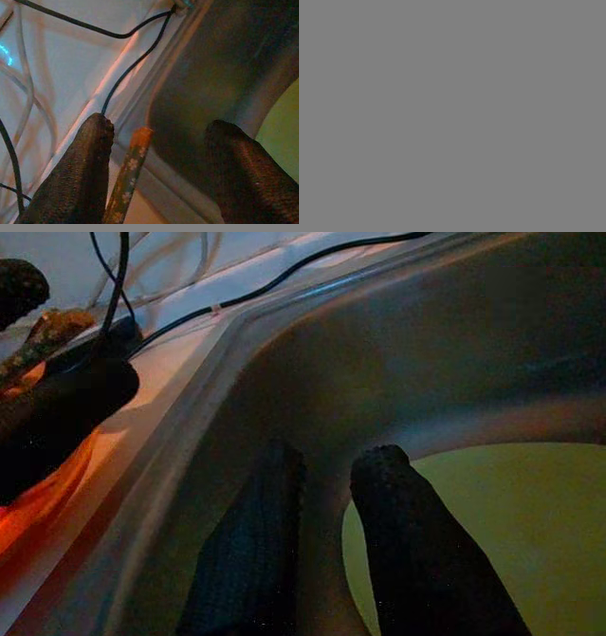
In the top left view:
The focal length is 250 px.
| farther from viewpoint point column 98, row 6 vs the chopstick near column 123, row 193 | Point column 98, row 6 |
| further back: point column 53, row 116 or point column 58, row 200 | Point column 53, row 116 |
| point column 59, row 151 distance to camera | 38 cm |
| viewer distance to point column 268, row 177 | 7 cm |
